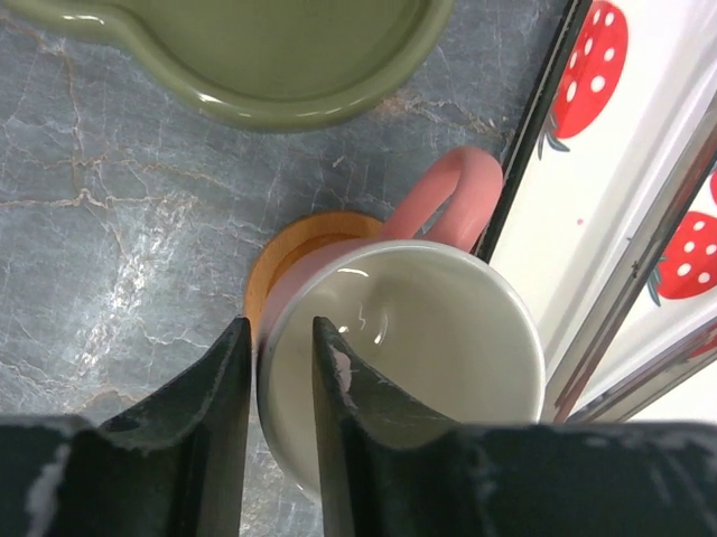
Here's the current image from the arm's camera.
Is the arm lined up on the pink mug at 428,313, give or take 1 inch?
A) No
B) Yes
-> A)
How far must I translate sideways so my jaws align with the orange coaster at 333,226?
A) 1.0 inches right
B) 1.0 inches left
-> A)
What is the projected distance from the fingertips to the pink mug at 428,313 along the approach direction?
-> 0.6 inches.
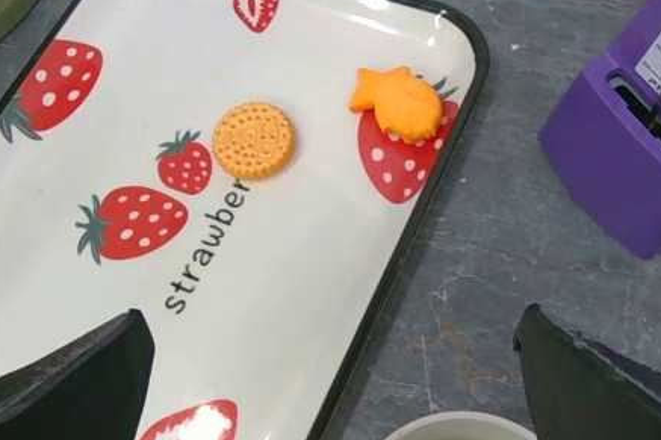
Is the arm lined up on the fish-shaped pastry at 394,91, give or take 2 inches?
A) Yes
B) No
-> B)
How far must I translate sideways so my jaws align with the strawberry tray at 86,220?
A) 5.7 inches right
B) 5.7 inches left
-> B)
What is the projected distance from the fingertips to the fish-shaped pastry at 394,91 along the approach direction?
A) 8.7 inches
B) 5.6 inches
-> A)
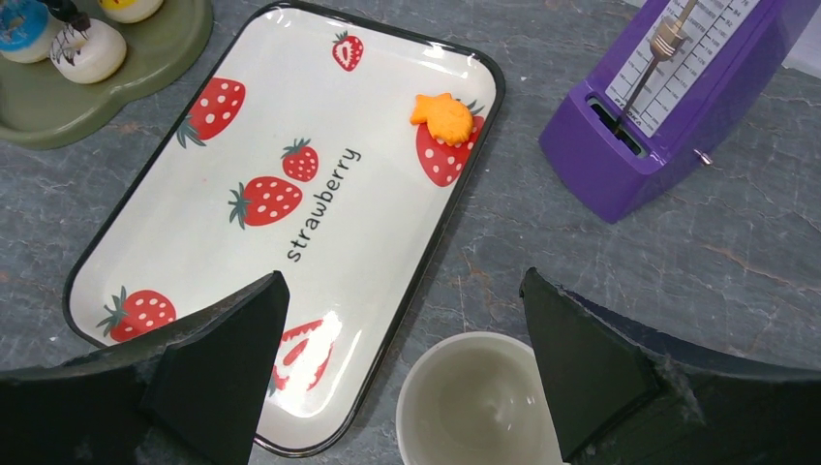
How far must I translate sideways so my jaws align with the strawberry tray at 294,183?
A) 3.8 inches left
B) 3.8 inches right
-> A)
What is the projected distance from the fingertips to the orange pastry at 440,110 along the approach direction?
A) 8.5 inches
B) 16.5 inches
C) 62.6 inches
D) 32.2 inches
-> A)
